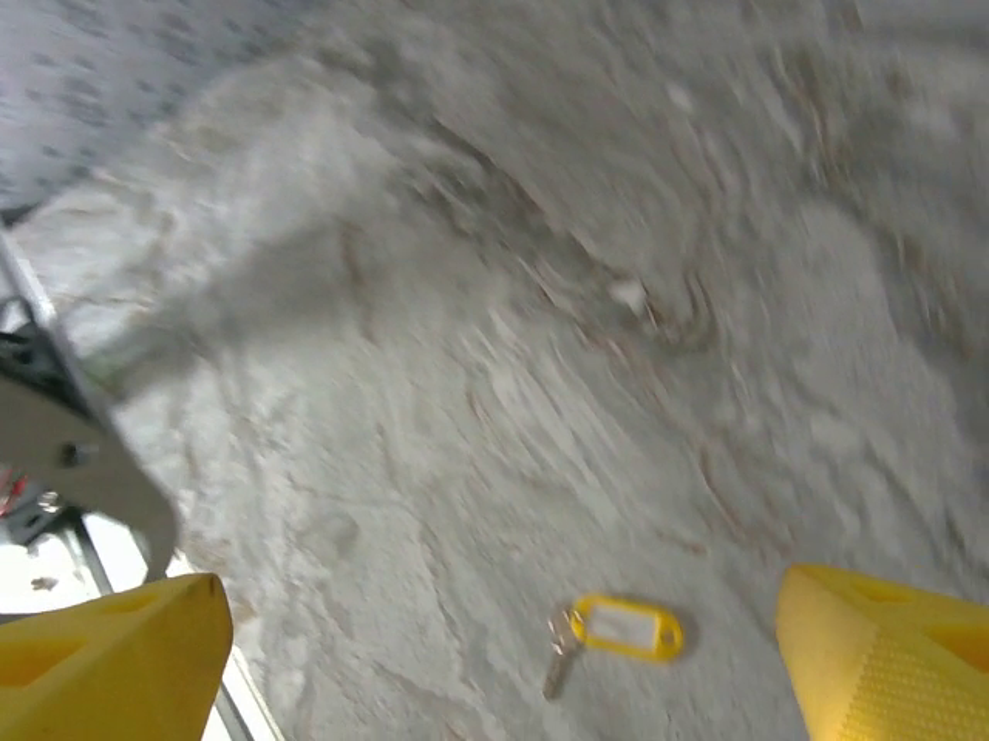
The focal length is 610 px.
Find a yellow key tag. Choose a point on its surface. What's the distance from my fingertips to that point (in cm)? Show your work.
Where the fingertips would meet: at (503, 599), depth ~ 9.3 cm
Yellow key tag: at (620, 625), depth ~ 26.8 cm
Ahead = object depth - fingertip depth = 26.8 - 9.3 = 17.5 cm
Right of the fingertips ~ 5.4 cm
Down from the fingertips ~ 7.8 cm
Distance = sqrt(ahead**2 + right**2 + down**2) = sqrt(17.5**2 + 5.4**2 + 7.8**2) = 19.9 cm
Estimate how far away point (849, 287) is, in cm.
32.6
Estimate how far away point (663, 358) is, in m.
0.332
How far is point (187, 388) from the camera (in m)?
0.411
